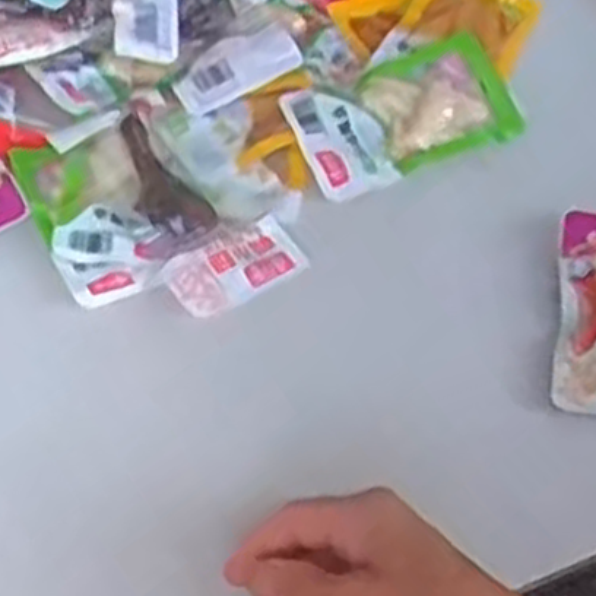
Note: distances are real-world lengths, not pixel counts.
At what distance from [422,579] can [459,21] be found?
44.3cm

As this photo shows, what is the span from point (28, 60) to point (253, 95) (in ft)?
0.479

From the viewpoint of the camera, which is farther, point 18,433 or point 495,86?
point 495,86

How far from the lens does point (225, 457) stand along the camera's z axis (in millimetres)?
559

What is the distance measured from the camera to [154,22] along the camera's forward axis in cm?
68.9

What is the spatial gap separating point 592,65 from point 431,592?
21.32 inches

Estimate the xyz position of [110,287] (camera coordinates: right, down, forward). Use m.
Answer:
(-0.105, -0.006, 0.598)

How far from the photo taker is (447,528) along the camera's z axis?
555 millimetres

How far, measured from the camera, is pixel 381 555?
41.7cm

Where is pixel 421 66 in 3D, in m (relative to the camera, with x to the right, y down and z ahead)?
(0.079, -0.148, 0.713)

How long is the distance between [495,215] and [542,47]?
308mm

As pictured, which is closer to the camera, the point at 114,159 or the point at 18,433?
the point at 18,433

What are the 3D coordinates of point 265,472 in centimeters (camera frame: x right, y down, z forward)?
(-1.7, 9.1, 56.1)

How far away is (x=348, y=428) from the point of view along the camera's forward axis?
567mm

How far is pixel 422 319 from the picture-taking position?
0.581 meters

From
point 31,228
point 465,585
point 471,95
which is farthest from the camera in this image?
point 471,95

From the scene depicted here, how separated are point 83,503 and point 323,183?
24.5 centimetres

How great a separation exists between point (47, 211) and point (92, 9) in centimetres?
13.8

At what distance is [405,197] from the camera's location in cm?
64.3

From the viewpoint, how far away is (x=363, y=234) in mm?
623

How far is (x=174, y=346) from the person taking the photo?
577 mm

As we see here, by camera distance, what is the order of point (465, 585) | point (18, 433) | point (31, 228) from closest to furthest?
point (465, 585) → point (18, 433) → point (31, 228)
